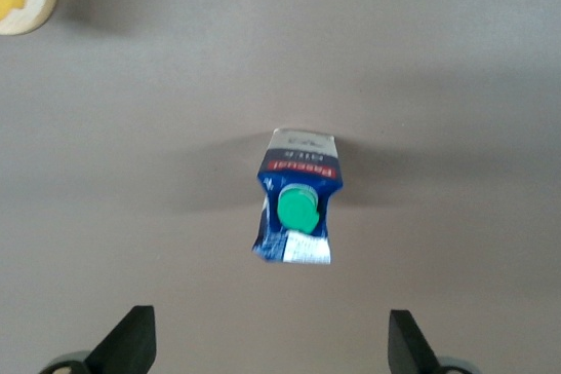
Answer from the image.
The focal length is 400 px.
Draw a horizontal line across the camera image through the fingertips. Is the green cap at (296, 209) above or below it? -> Above
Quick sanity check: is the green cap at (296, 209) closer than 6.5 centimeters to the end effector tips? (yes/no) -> No
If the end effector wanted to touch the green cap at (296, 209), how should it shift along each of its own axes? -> 1.0 centimeters to the right, 2.7 centimeters up and 15.2 centimeters forward
